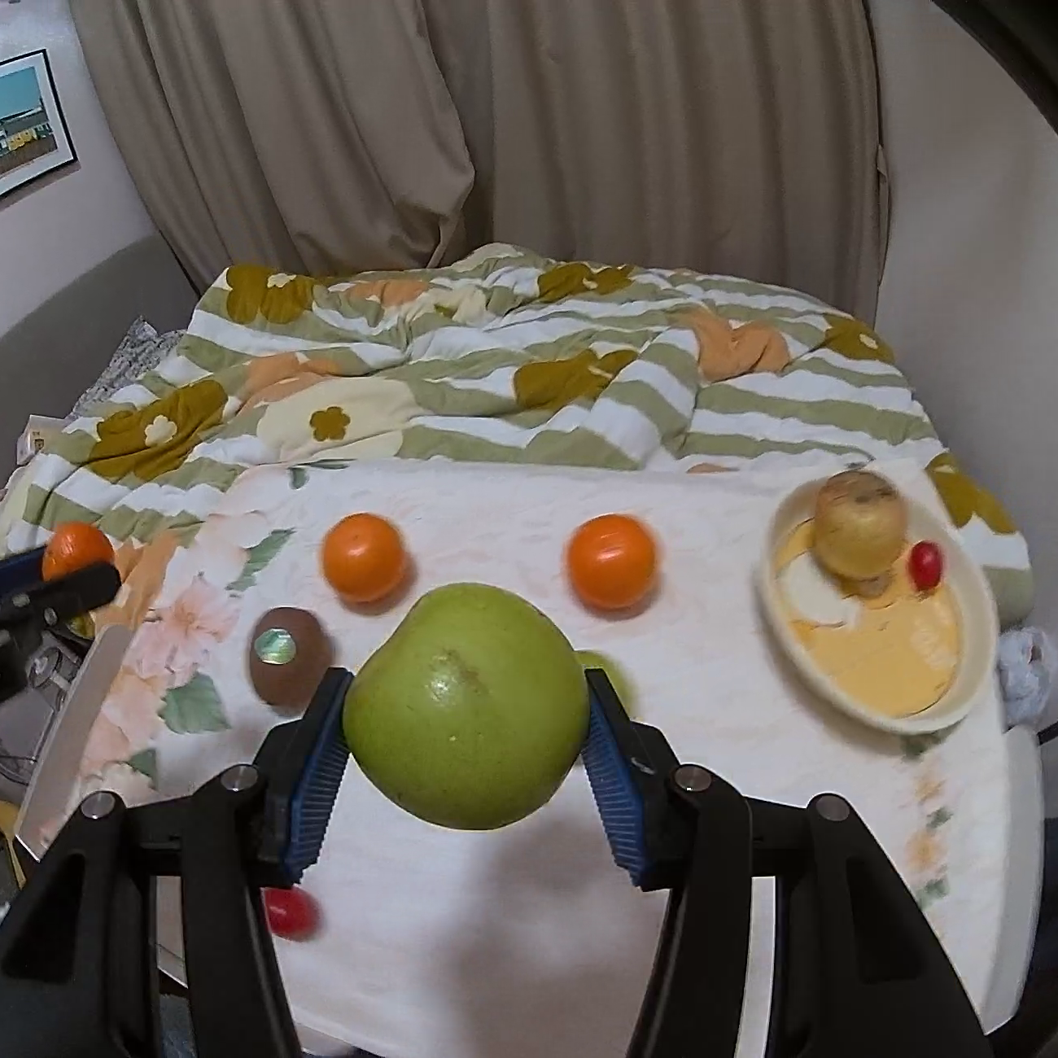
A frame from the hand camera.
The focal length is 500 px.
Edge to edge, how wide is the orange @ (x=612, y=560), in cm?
5.4 cm, roughly.
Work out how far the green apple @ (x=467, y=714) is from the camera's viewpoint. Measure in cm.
The green apple @ (x=467, y=714) sits about 8.5 cm away.
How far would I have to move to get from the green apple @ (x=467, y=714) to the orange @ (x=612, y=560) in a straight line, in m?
Roughly 0.207 m.
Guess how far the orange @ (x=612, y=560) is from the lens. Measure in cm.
Approximately 27.3 cm.
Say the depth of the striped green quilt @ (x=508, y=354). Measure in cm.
The striped green quilt @ (x=508, y=354) sits about 80.3 cm away.
